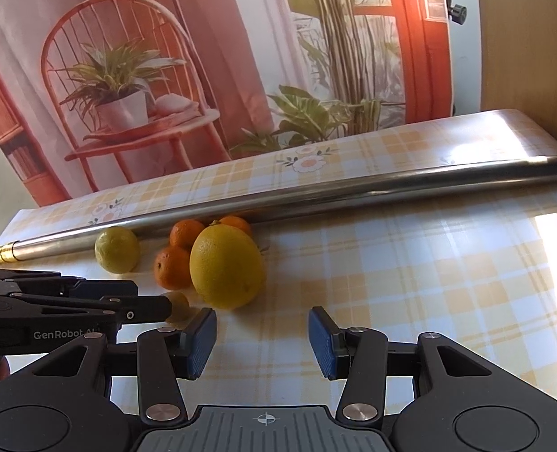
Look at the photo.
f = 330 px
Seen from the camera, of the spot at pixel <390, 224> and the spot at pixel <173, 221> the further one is the spot at pixel <173, 221>.
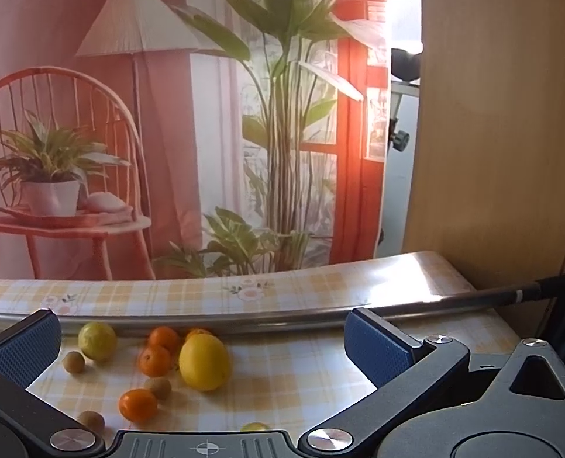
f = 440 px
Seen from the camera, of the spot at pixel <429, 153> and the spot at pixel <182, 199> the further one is the spot at pixel <182, 199>.
